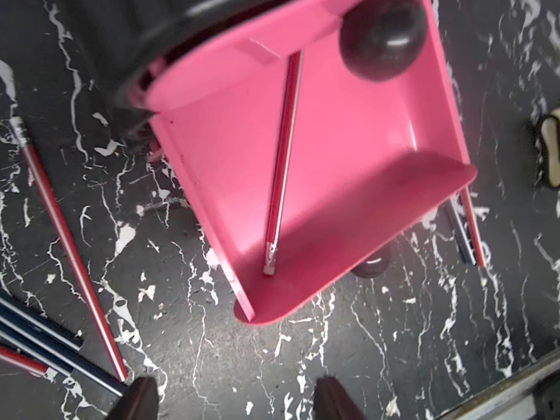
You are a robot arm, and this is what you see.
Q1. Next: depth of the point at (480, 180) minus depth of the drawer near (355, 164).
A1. 130 millimetres

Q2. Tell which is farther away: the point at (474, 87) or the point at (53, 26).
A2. the point at (474, 87)

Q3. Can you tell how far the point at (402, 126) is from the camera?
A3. 235 millimetres

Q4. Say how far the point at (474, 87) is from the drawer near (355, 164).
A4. 205 millimetres

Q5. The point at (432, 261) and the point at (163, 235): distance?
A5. 254 millimetres

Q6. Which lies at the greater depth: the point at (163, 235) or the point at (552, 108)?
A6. the point at (552, 108)

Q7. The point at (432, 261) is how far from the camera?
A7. 339 millimetres

